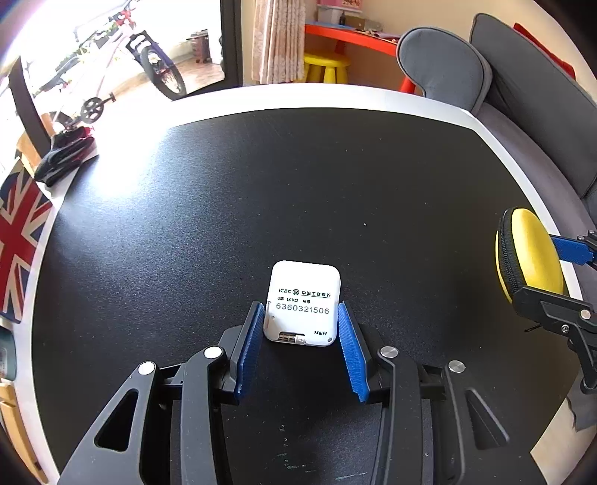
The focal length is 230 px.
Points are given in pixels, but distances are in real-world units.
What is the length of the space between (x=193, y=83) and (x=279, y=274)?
1846mm

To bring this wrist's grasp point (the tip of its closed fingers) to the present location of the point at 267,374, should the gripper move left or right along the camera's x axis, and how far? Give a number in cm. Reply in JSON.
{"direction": "left", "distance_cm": 1.8}

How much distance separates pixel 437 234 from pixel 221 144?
8.32 inches

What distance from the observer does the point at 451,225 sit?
0.167 metres

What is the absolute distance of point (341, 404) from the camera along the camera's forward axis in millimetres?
105

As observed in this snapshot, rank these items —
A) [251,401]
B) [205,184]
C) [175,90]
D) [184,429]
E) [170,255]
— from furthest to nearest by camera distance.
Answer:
[175,90]
[205,184]
[170,255]
[251,401]
[184,429]

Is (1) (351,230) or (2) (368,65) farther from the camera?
(2) (368,65)

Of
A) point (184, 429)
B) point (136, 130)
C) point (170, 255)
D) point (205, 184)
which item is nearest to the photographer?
point (184, 429)

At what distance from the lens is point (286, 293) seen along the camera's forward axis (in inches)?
4.86

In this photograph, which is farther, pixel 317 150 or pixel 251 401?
pixel 317 150

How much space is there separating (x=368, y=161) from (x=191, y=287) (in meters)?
0.181

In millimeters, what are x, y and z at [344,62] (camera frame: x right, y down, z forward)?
(230, -1009, 880)

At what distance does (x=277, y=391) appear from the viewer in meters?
0.107

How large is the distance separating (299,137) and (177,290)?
0.174 metres

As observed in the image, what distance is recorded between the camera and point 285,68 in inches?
34.44

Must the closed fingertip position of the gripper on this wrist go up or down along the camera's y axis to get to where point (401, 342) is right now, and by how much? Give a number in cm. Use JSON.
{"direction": "down", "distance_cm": 1.9}

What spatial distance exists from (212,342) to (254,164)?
5.63 inches

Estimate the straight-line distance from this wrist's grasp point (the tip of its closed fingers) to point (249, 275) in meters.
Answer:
0.038

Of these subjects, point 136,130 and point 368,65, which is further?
point 368,65

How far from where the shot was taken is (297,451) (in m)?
0.090

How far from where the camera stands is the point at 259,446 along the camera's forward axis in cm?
9.0

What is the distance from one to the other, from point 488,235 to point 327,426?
0.698 feet

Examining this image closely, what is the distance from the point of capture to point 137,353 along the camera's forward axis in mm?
107

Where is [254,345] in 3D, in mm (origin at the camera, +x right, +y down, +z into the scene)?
(-20, 39, 92)

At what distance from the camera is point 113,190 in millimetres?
166

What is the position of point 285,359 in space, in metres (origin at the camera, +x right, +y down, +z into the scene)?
(-0.009, 0.058, 0.115)

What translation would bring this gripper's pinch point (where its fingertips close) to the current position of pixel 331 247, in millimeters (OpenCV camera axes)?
(20, -39, 19)
